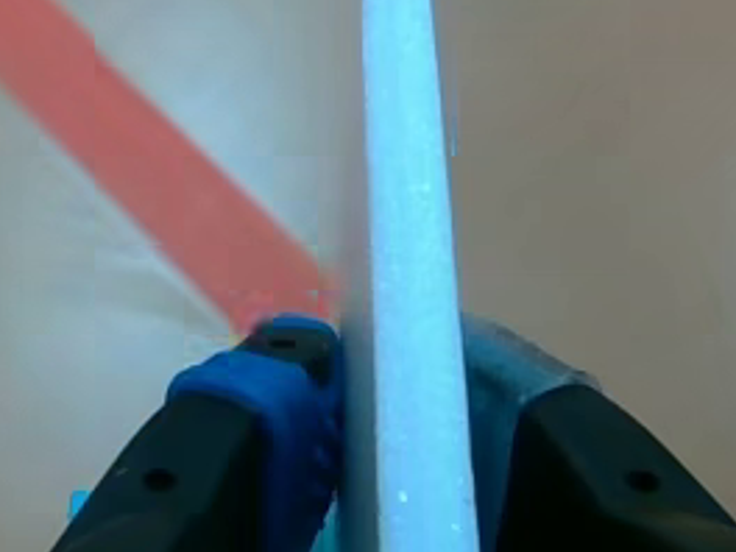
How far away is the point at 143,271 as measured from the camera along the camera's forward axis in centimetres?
19.5

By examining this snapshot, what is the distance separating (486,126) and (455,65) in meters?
0.015

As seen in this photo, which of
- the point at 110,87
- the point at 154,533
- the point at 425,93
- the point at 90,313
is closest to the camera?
the point at 154,533

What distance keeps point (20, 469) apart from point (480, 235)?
0.305 feet

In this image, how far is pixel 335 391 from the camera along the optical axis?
113 millimetres

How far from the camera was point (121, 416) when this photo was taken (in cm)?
18.3

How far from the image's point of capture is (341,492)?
0.367 ft

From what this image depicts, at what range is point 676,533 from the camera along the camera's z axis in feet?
0.269

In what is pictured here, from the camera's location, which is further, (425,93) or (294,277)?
(294,277)

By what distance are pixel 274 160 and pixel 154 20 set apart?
0.130 ft

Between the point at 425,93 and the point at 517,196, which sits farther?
the point at 517,196

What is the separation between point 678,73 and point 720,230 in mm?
36

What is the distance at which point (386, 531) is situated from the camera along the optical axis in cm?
7.9

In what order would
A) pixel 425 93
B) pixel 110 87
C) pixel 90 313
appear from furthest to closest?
pixel 110 87, pixel 90 313, pixel 425 93

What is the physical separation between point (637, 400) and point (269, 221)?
0.241ft

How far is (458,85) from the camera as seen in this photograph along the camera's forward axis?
8.75 inches

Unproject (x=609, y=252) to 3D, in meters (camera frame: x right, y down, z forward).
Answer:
(0.045, -0.004, 0.210)

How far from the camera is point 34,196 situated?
0.198m

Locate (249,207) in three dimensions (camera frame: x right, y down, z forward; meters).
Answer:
(-0.022, -0.013, 0.204)

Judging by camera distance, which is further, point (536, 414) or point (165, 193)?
point (165, 193)

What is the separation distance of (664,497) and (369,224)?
1.30 inches

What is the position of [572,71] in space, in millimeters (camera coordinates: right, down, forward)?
(41, -42, 228)

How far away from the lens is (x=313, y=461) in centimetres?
10.7
